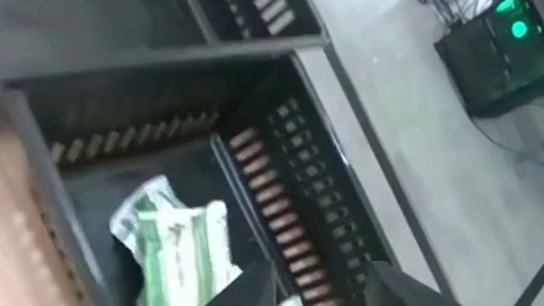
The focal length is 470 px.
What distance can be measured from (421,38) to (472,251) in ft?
3.490

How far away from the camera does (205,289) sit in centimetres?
16.6

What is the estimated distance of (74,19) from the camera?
0.200m

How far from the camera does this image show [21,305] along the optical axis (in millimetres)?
144

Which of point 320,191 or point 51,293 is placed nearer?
point 51,293

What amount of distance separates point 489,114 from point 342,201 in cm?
244.2

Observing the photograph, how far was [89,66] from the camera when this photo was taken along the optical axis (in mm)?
129

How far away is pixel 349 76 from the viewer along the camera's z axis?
1801 millimetres

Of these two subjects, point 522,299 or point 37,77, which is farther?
point 522,299

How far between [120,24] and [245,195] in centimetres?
9.3

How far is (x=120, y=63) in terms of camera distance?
0.444 ft

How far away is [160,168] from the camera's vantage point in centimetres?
19.5

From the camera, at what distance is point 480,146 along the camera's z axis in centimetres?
225.6

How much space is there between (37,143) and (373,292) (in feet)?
0.280

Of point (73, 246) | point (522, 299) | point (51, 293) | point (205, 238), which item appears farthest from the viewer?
point (522, 299)

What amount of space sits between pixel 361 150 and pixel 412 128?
0.397 m

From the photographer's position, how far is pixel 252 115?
0.208 metres

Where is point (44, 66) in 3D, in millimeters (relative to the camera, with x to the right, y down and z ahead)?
(-57, -22, 122)

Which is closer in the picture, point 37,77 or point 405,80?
point 37,77

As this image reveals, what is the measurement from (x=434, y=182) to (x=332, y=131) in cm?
177.7

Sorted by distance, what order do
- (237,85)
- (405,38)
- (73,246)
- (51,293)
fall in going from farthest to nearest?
1. (405,38)
2. (237,85)
3. (51,293)
4. (73,246)

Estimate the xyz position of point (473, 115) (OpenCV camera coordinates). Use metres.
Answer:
(0.997, -0.180, 2.350)

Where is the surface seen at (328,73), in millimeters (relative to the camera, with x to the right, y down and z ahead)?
(200, -278, 1714)
